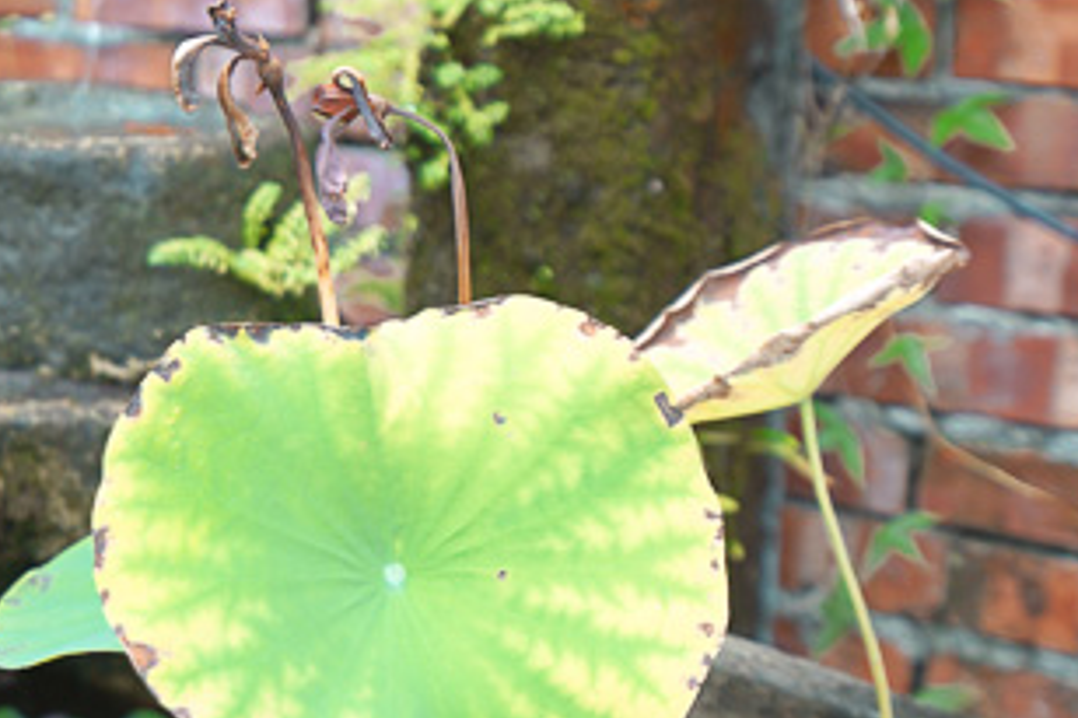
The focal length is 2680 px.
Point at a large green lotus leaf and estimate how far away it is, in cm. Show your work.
Pixel: (418, 565)
Opposite edges: (96, 509), (719, 614)
Span in the image = √((719 - 96)² + (614 - 509)²) = 632 px
Actual span ≈ 26.1 cm
Distance from the camera = focal length × actual span / span in the image = 2680 × 26.1 / 632 = 110.7 cm
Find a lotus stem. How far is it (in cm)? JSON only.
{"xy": [876, 667], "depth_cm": 122.0}
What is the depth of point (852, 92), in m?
1.867
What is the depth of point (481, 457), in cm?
112.8
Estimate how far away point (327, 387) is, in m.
1.130
